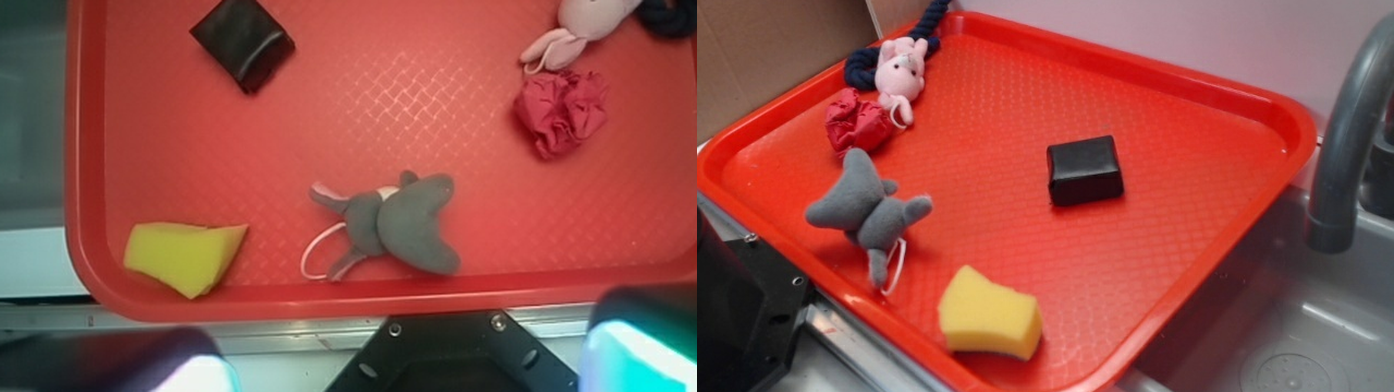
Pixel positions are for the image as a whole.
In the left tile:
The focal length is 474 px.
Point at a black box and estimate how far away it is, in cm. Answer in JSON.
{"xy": [242, 36], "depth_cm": 27.0}
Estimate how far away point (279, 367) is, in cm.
28.4
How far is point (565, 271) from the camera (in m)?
0.28
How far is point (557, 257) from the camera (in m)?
0.28
